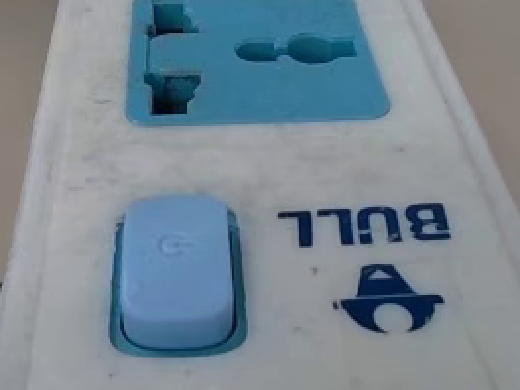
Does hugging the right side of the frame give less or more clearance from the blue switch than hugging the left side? more
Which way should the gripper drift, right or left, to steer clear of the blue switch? right
